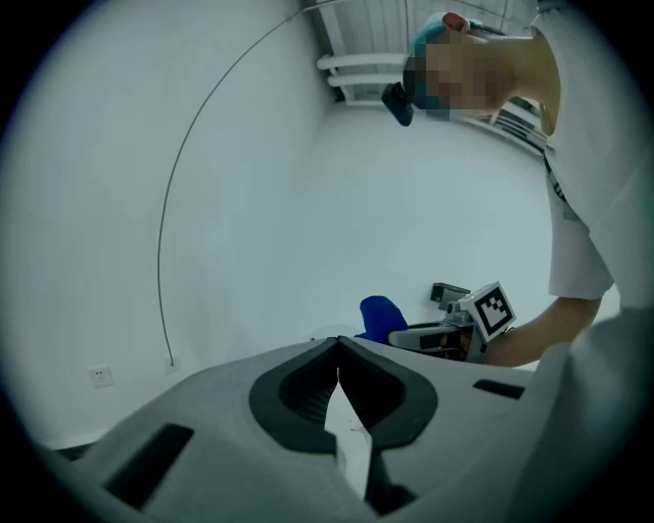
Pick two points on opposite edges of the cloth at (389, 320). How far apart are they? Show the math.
True span: about 7.8 cm
Endpoints: (362, 317), (406, 323)
Apparent span = sqrt((406 - 362)^2 + (323 - 317)^2) = 44 px
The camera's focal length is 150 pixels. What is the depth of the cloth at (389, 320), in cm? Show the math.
Distance = focal length * true span / apparent span = 150 * 7.8 / 44 = 26.6 cm
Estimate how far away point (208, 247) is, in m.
0.588
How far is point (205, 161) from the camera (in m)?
0.456
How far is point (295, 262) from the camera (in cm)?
96.7
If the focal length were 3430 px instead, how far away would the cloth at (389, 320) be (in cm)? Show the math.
Distance = focal length * true span / apparent span = 3430 * 7.8 / 44 = 608.0 cm
